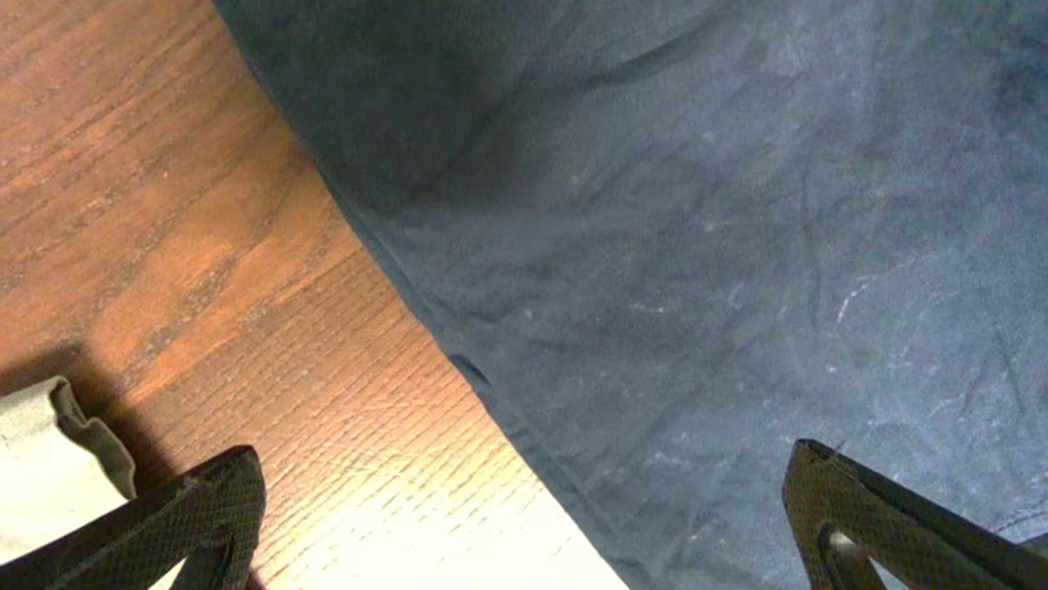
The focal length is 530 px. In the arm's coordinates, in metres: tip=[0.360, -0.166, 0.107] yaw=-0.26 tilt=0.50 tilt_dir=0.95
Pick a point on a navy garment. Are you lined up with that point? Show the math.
Navy garment: pixel (693, 199)
Going straight down, the gripper lands at: (465, 395)
Offset right in the picture ≈ 0.087 m
Offset up in the picture ≈ 0.076 m
Picture right, in the arm's axes = (cos(yaw), sin(yaw)) = (cos(-0.26), sin(-0.26)) = (0.966, -0.257)
Picture up, in the arm's axes = (-sin(yaw), cos(yaw)) = (0.257, 0.966)
Move = offset right × picture right + offset up × picture up = 0.087 × (0.966, -0.257) + 0.076 × (0.257, 0.966) = (0.104, 0.051) m
Target = tip + move = (0.360, -0.166) + (0.104, 0.051) = (0.464, -0.115) m
Distance to move = √(0.104² + 0.051²) = 0.116 m
Lined up (within 0.02 m)? 0.116 ≥ 0.02, so no
